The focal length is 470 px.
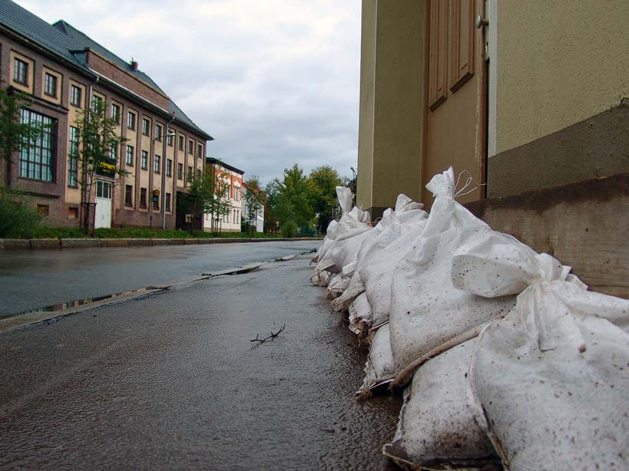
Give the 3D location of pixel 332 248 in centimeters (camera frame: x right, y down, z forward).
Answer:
(14, 10, 385)

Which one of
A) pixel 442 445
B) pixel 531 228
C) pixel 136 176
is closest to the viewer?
pixel 442 445

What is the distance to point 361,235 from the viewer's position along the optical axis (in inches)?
139

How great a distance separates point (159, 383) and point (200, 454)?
0.62 metres

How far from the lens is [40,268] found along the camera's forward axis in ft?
21.1

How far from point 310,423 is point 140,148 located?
3554 centimetres

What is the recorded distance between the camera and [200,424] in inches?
52.1

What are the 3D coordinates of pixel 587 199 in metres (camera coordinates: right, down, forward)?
(0.99, -0.13, 1.71)

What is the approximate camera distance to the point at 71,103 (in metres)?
26.7

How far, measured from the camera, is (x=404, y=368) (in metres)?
1.39

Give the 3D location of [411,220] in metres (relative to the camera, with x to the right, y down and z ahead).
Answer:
(0.56, -0.09, 2.74)

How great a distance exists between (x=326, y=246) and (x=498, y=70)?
2714 millimetres

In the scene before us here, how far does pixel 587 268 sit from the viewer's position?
1679 millimetres

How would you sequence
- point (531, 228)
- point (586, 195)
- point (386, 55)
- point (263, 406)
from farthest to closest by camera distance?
point (386, 55) → point (531, 228) → point (586, 195) → point (263, 406)

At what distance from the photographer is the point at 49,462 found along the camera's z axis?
113 centimetres

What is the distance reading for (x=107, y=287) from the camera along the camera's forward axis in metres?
4.88

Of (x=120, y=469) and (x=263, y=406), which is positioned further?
(x=263, y=406)

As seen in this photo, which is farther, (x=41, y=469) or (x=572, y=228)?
(x=572, y=228)

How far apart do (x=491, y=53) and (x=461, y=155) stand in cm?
124

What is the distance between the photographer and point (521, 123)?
2643mm

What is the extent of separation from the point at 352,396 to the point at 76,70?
30.1 metres

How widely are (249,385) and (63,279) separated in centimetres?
452

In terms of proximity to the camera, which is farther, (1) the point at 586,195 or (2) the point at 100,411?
(1) the point at 586,195
